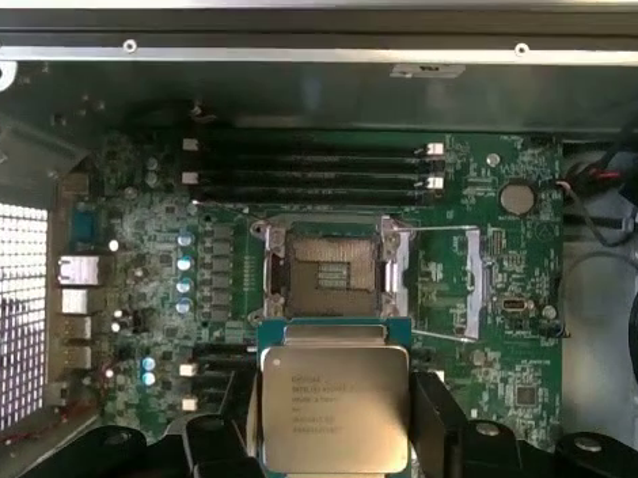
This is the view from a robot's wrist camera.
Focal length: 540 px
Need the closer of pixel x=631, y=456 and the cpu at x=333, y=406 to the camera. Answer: pixel x=631, y=456
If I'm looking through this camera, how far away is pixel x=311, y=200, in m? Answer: 0.337 m
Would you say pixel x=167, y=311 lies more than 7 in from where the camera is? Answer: yes
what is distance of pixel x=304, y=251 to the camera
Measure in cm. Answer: 33.6 cm
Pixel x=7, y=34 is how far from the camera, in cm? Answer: 18.6 cm
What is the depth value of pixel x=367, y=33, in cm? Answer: 19.0 cm
